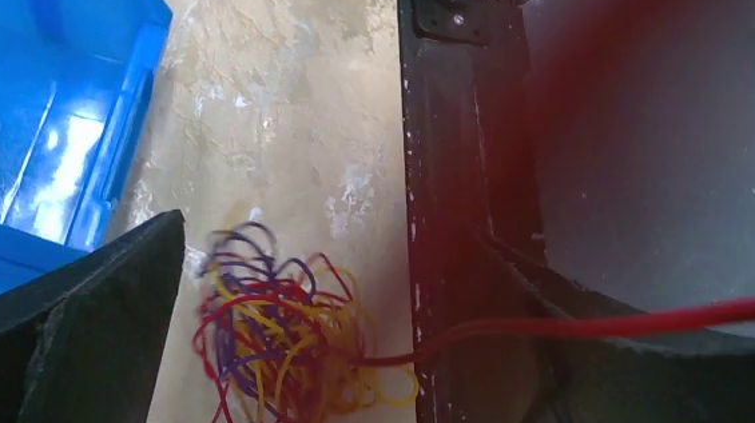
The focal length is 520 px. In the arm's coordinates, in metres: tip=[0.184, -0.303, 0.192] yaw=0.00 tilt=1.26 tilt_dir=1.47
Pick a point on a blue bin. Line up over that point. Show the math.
Blue bin: at (34, 22)
Going straight down, the gripper lands at: (223, 293)
Gap right in the image ≈ -0.125 m
Gap up in the image ≈ 0.143 m
Image right, in the arm's axes = (cos(yaw), sin(yaw)) = (cos(0.00), sin(0.00)) = (1.000, 0.000)
Image up, in the arm's axes = (-sin(yaw), cos(yaw)) = (0.000, 1.000)
Move = gap right × image right + gap up × image up = -0.125 × (1.000, 0.000) + 0.143 × (0.000, 1.000) = (-0.125, 0.143) m
Goal = tip + move = (0.184, -0.303) + (-0.125, 0.143) = (0.059, -0.160) m
Length of the move = √((-0.125)² + 0.143²) = 0.190 m
Lined up to begin with (within 0.02 m)? 0.190 ≥ 0.02, so no
